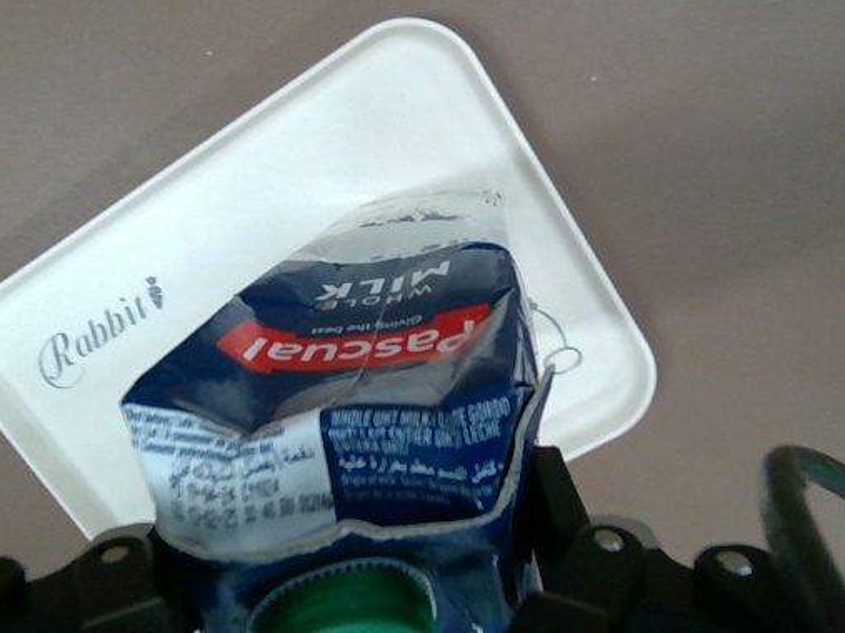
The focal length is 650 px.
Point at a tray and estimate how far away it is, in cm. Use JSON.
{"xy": [399, 112], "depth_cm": 28.5}
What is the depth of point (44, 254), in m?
0.305
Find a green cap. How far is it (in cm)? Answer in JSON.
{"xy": [374, 595], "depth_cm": 10.1}
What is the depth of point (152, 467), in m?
0.105
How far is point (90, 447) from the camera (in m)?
0.334
